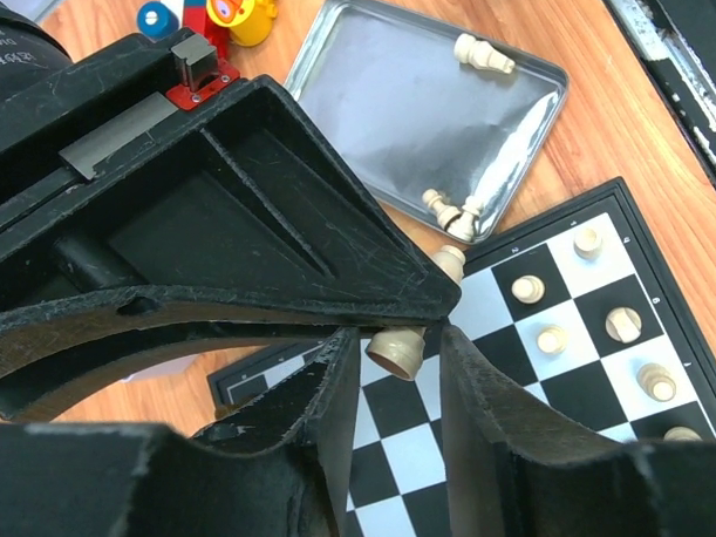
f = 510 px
From the camera's point of view, is point (708, 29) or point (168, 95) farther away? Return JSON.
Answer:
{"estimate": "point (708, 29)"}
Work out how far point (463, 315) is from the camera's viewpoint. Use cm. Return JSON.
Answer:
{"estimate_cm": 30.0}
I need the actual distance from point (708, 29) to point (672, 100), not the on-screen one. Use cm. Return JSON.
Answer:
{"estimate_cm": 4.2}
is point (442, 255) more distant from the lens than point (672, 100)
Return JSON.
Answer:
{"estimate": false}
How far away from the viewer does point (663, 213) sit? Use cm. Return JSON.
Answer:
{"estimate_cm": 27.0}
